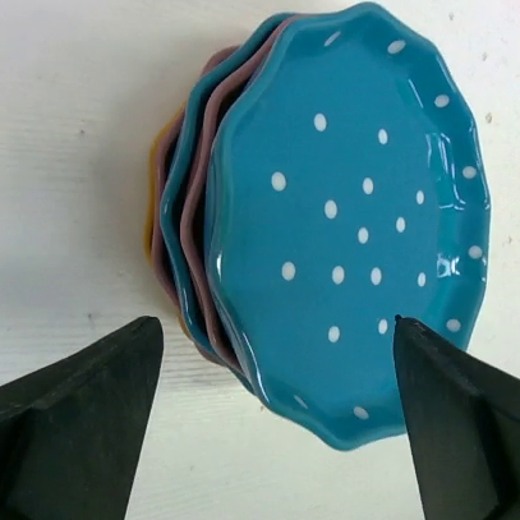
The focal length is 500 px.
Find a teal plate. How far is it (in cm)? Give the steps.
Pixel: (350, 208)
Opposite edges: (344, 449), (352, 8)
Size in pixels = √((352 - 344)² + (449 - 8)²) = 441 px
Physical size ≈ 18.5 cm
Depth = focal length · physical size / size in pixels = 500 · 18.5 / 441 = 21.0 cm
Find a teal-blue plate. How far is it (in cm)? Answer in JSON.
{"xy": [174, 192], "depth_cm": 19.7}
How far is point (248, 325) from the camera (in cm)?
19.4
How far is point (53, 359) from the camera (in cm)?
25.2
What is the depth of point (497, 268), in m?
0.421
